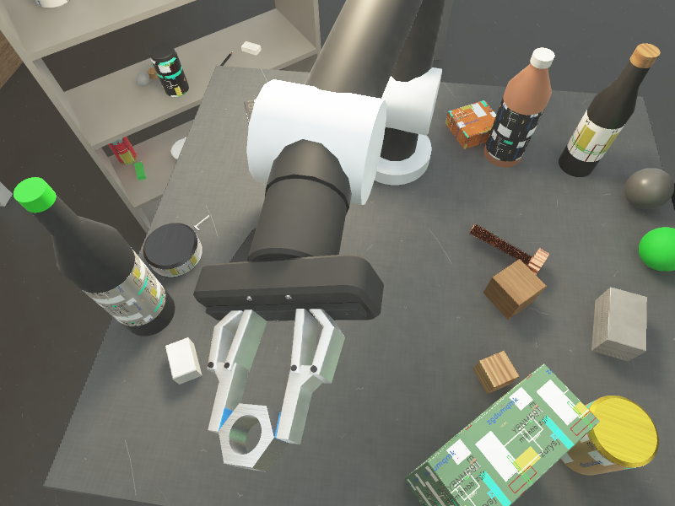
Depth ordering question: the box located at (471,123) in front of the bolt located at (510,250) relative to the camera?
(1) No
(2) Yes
1
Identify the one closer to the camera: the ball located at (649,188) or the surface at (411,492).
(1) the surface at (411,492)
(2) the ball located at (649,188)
1
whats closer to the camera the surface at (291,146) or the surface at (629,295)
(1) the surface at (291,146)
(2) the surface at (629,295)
1
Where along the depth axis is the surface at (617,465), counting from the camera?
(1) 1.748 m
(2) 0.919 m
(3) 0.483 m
3
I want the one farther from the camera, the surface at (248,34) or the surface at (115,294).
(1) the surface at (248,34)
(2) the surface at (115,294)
1
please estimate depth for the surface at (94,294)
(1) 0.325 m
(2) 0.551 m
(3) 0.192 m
2
